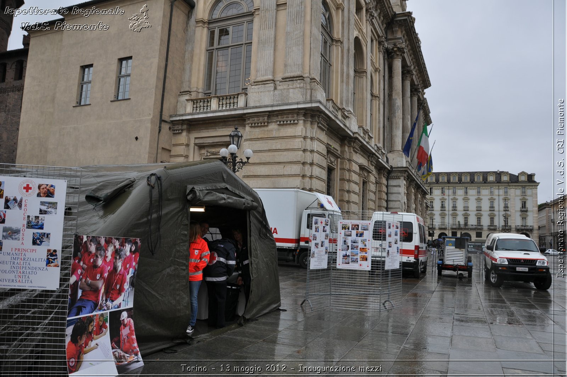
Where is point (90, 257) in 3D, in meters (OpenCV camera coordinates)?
(-2.20, 0.78, 4.68)

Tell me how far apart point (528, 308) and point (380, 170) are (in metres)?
24.4

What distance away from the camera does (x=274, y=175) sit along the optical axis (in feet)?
68.0

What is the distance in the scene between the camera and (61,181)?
437cm

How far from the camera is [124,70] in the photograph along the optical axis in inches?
949

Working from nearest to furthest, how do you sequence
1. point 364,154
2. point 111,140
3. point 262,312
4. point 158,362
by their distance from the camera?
point 158,362 → point 262,312 → point 111,140 → point 364,154

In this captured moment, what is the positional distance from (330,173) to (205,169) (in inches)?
710

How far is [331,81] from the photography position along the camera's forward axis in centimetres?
2536

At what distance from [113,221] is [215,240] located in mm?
2239

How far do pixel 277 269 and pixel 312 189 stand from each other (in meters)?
11.6

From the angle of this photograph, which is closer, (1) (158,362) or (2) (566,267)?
(1) (158,362)

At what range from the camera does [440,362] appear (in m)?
5.80

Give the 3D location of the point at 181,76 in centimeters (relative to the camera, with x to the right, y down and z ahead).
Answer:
(-616, -677, 2480)

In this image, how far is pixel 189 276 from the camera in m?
6.46

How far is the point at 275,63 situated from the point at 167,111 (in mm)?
6989

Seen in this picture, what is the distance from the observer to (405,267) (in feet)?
56.6

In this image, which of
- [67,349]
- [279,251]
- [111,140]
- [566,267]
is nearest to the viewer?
[67,349]

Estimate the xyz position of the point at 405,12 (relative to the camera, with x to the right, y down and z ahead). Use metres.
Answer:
(10.92, -15.69, 36.72)

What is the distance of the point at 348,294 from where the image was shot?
10.1 meters

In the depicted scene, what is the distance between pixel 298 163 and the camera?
66.4ft

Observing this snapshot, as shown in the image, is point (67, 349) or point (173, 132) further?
point (173, 132)

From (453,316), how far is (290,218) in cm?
1013

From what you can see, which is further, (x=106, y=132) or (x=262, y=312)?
(x=106, y=132)
